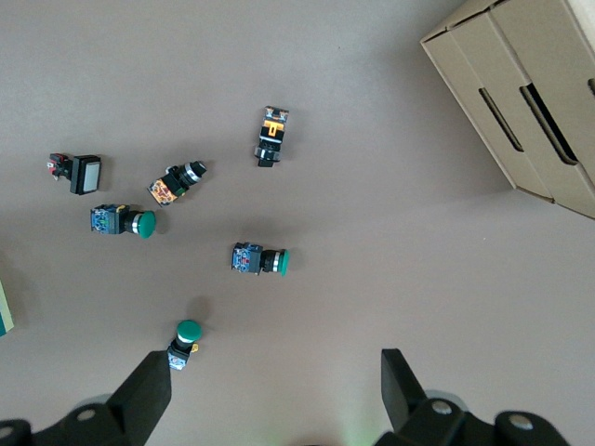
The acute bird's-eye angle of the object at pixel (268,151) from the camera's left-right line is 78 deg.
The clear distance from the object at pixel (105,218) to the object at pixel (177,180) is 0.023 meters.
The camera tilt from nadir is 19 deg.
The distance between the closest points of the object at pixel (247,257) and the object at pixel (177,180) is 0.099 meters.
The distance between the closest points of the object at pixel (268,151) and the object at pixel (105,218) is 0.162 meters.
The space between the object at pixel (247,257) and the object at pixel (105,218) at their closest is 0.112 meters.
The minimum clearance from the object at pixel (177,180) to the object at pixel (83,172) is 0.071 meters.
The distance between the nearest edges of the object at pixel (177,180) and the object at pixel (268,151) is 0.072 meters.
